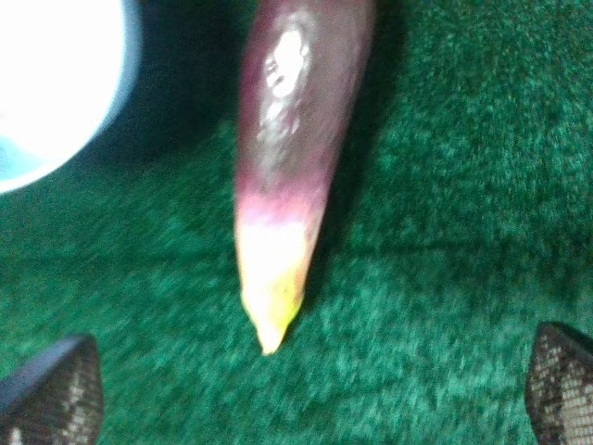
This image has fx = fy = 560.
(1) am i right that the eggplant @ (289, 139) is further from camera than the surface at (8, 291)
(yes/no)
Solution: No.
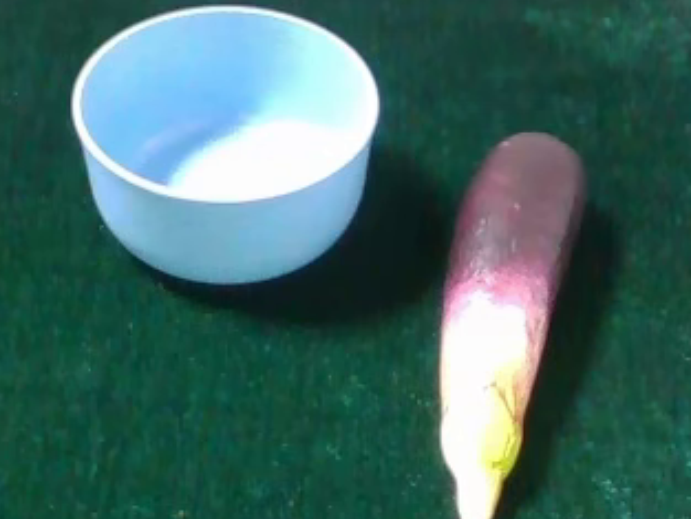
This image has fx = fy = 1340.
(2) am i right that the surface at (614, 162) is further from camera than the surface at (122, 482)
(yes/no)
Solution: Yes.
